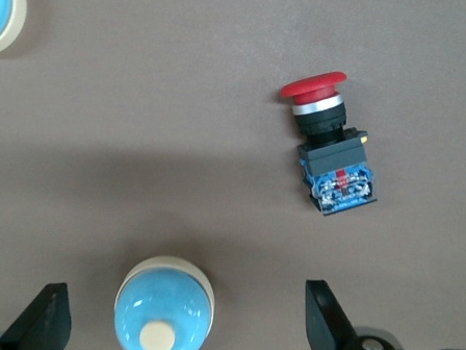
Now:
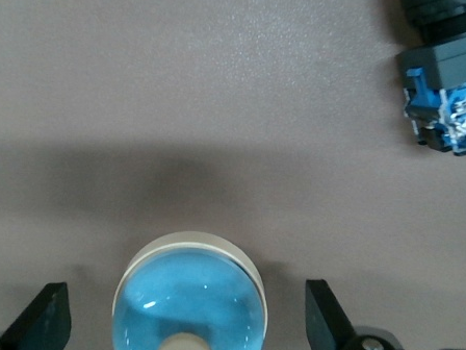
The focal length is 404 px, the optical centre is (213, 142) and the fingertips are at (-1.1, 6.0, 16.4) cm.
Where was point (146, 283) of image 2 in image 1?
[136, 290]
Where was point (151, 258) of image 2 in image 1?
[140, 274]
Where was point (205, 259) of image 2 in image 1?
[173, 275]
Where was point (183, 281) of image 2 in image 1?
[159, 289]
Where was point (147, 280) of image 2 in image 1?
[137, 288]
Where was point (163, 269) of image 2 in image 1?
[147, 281]
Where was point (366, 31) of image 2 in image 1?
[277, 130]
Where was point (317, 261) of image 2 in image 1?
[248, 276]
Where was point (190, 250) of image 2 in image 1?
[164, 269]
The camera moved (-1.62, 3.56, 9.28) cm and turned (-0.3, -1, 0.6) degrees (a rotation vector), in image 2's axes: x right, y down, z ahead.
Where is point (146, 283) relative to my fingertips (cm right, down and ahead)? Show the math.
Same point in image 1: (136, 290)
Lens distortion: small
With the camera's turn undone = (136, 290) rotated by (0.3, 1, -0.6) degrees = (145, 288)
Disparity in y = 288 - 283 = 5 px, too small to triangulate
Depth ~ 14.4 cm
Right of the camera = (x - centre x) * depth / focal length = (146 - 213) * 14.4 / 404 = -2.4 cm
Down from the camera = (y - centre y) * depth / focal length = (283 - 142) * 14.4 / 404 = 5.0 cm
Offset = (right, down, depth) - fingertips = (-2.4, 5.0, 14.4) - (-1.1, 6.0, 16.4) = (-1.3, -1.0, -2.0) cm
Would closing now pinch that exact spot? maybe
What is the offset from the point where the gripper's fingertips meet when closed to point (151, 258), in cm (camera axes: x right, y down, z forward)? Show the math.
Same point in image 1: (140, 274)
Lens distortion: small
With the camera's turn undone = (140, 274) rotated by (0.3, 1, -0.6) degrees = (149, 272)
Disparity in y = 272 - 258 = 14 px
Pixels from centre = 272 - 142 = 130 px
Depth = (focal length * move down - pixels from centre * move ahead) / disparity = (404 * 3.56 - 130 * 9.28) / 14 = (1438.24 - 1206.4) / 14 = 231.84 / 14 = 16.6 cm
Right of the camera = (x - centre x) * depth / focal length = (151 - 213) * 16.6 / 404 = -2.5 cm
Down from the camera = (y - centre y) * depth / focal length = (258 - 142) * 16.6 / 404 = 4.8 cm
Offset = (right, down, depth) - fingertips = (-2.5, 4.8, 16.6) - (-1.1, 6.0, 16.4) = (-1.4, -1.2, 0.2) cm
Would closing now pinch that exact spot? maybe
